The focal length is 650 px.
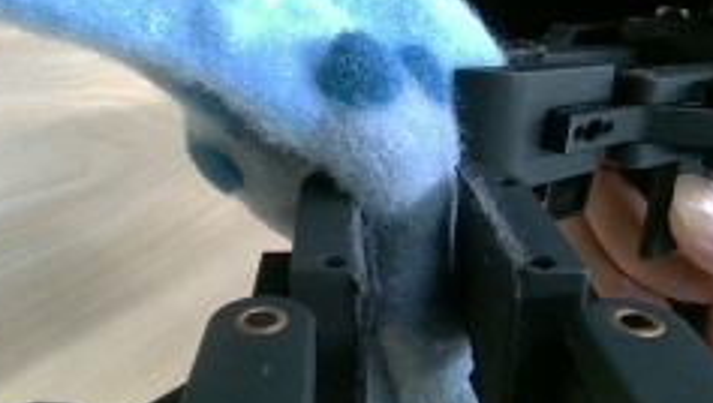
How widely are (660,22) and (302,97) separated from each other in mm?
156

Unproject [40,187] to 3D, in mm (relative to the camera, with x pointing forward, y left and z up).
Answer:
(222, 109, 5)

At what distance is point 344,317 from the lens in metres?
0.068

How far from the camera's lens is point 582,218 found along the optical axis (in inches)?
8.10

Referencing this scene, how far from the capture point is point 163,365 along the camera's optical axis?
0.231m

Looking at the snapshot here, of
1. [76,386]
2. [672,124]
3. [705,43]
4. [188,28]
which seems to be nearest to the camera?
[188,28]

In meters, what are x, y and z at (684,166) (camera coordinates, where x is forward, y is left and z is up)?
(0.158, -0.080, 0.008)

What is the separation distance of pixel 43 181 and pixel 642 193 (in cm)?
19.5

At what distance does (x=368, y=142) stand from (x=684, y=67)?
10.1 cm

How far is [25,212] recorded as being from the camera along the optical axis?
0.700 feet

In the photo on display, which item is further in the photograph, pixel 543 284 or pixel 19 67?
pixel 19 67

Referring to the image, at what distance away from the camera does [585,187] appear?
0.183 metres

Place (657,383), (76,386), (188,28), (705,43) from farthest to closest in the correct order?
(76,386)
(705,43)
(188,28)
(657,383)

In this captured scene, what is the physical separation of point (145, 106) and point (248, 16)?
219 mm

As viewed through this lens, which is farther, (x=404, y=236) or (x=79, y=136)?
(x=79, y=136)

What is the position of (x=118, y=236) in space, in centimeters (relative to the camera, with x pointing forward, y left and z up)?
(24.0, 8.8, -1.3)

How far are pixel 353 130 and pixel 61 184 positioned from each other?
0.180 metres

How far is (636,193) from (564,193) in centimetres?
2.7

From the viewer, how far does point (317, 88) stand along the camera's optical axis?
0.084m

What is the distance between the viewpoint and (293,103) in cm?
8.4

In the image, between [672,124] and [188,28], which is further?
[672,124]

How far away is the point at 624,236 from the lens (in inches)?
7.60

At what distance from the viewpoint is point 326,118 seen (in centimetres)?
8.4
